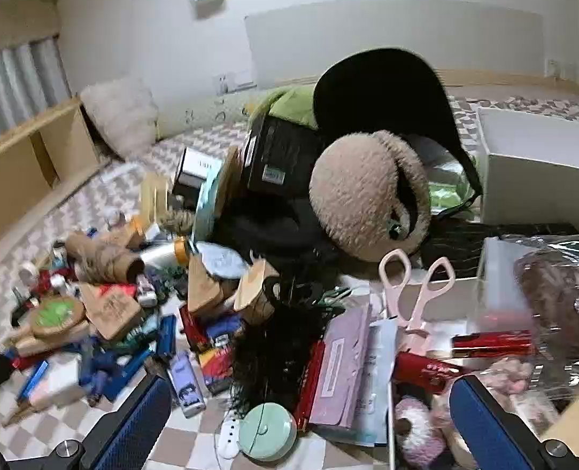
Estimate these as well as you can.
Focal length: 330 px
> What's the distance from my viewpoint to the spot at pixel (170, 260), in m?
0.468
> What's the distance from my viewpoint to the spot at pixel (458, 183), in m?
0.421
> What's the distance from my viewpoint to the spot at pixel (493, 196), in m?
0.347
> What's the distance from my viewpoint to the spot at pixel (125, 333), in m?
0.358
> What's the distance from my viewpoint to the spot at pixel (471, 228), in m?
0.367
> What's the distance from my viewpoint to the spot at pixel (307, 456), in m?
0.209
